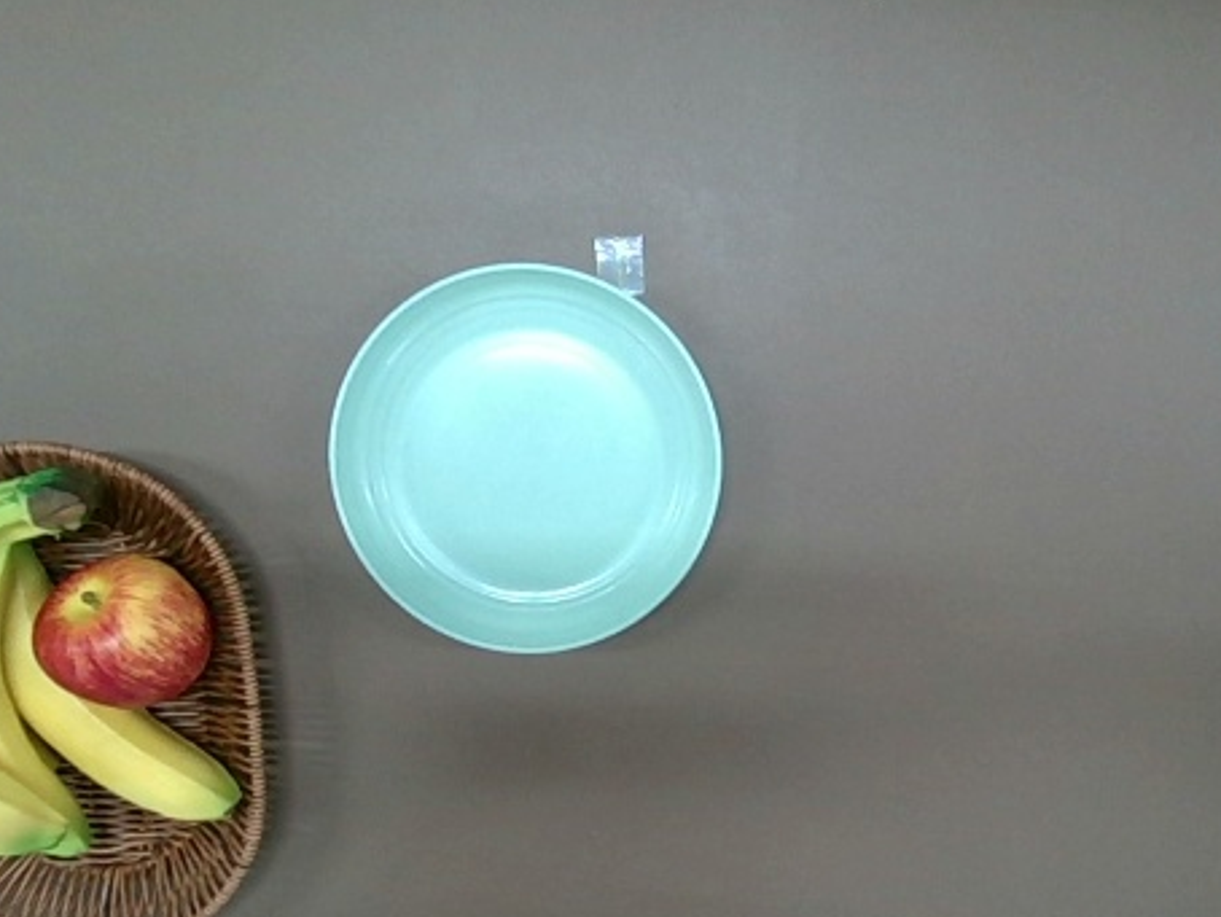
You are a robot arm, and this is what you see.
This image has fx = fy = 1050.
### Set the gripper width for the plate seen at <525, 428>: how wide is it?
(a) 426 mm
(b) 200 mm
(b)

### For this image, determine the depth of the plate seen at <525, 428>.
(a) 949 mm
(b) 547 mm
(b)

